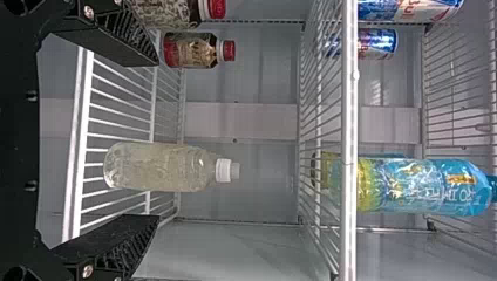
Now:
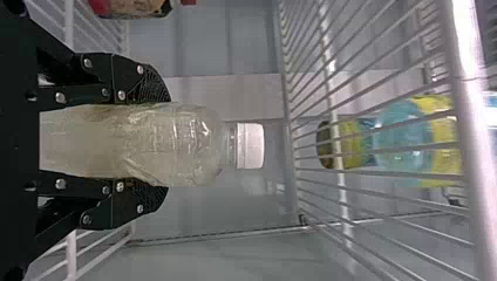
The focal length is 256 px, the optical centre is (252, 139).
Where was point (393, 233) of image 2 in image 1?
[364, 240]
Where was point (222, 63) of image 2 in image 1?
[253, 93]
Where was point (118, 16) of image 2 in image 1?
[183, 68]
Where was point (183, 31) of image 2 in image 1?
[226, 66]
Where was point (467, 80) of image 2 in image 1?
[346, 164]
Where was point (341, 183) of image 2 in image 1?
[318, 200]
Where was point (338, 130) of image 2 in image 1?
[320, 164]
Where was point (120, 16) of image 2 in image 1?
[183, 67]
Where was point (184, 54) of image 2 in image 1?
[225, 84]
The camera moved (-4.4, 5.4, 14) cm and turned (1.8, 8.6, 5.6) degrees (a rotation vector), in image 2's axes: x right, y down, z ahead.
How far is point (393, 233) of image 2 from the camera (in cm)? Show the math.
Match in image 1: (364, 240)
Lens distortion: small
Without the rotation = (364, 240) rotated by (-1.8, -8.6, -5.6) degrees = (331, 234)
Disparity in x = 331 − 393 = -62 px
Pixels from centre = 331 − 252 = 79 px
Depth = (focal length × move right − pixels from centre × move ahead) ÷ disparity = (256 × (-4.4) − 79 × 14) ÷ (-62) = (-1126.4 − 1106) ÷ (-62) = -2232.4 ÷ (-62) = 36.0 cm
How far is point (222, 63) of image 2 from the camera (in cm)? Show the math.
Match in image 1: (253, 93)
Lens distortion: small
Without the rotation = (253, 93) rotated by (-1.8, -8.6, -5.6) degrees = (210, 103)
Disparity in y = 103 − 63 = 40 px
Pixels from centre = 103 − 139 = -36 px
Depth = (focal length × move down − pixels from centre × move ahead) ÷ disparity = (256 × 5.4 − (-36) × 14) ÷ 40 = (1382.4 − (-504)) ÷ 40 = 1886.4 ÷ 40 = 47.2 cm
